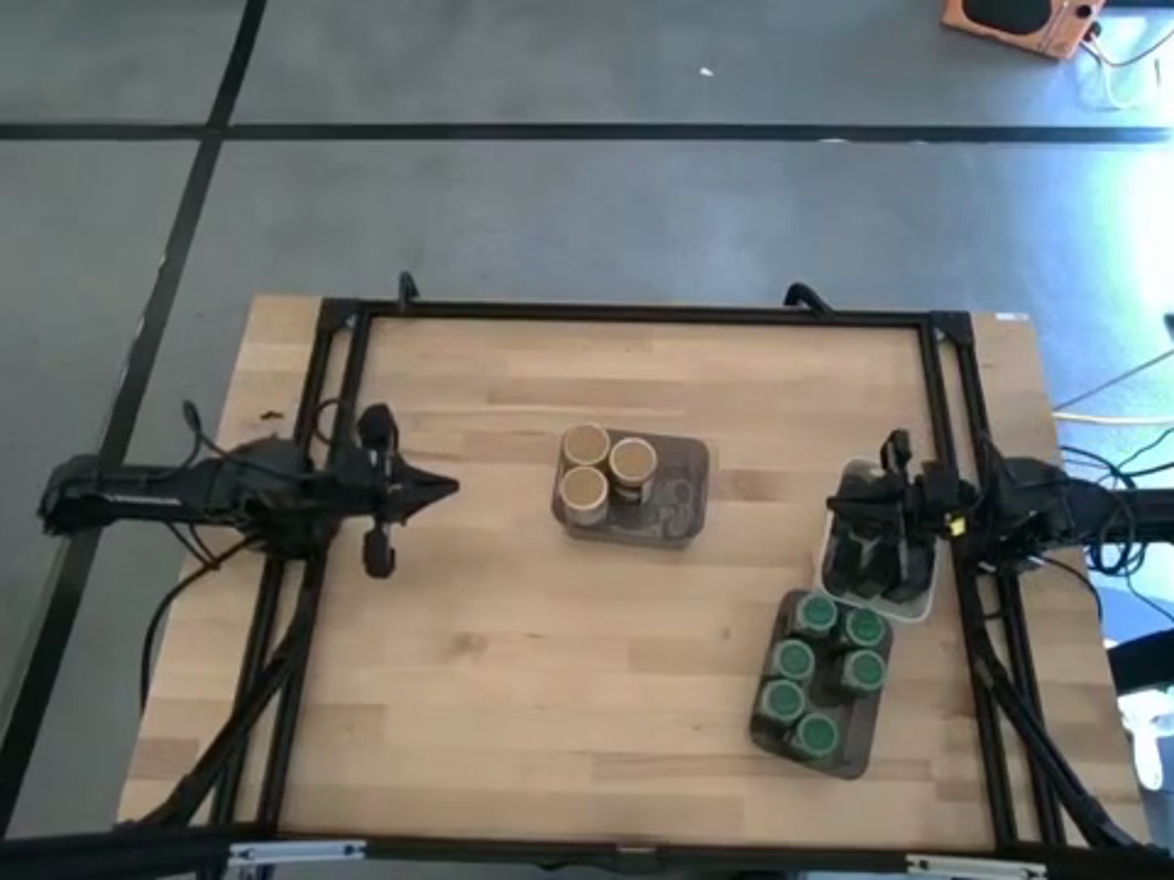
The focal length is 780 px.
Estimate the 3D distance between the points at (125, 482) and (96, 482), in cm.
3.4
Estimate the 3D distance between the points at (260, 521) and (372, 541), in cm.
16.9
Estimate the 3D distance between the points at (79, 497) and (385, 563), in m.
0.366
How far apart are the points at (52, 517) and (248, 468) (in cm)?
31.1
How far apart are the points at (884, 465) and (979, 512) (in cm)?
12.5
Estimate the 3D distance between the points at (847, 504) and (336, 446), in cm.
56.8
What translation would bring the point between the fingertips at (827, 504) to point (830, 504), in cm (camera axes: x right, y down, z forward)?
0.3, 0.0, 0.2
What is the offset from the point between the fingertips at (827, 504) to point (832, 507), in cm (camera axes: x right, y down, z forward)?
0.4, 0.2, -0.7
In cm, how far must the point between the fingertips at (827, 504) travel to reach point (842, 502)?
1.6
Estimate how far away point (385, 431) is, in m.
0.885
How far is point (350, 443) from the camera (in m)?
0.824
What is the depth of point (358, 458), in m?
0.820
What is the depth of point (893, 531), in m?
0.848
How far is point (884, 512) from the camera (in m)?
0.862
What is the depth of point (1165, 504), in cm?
87.0
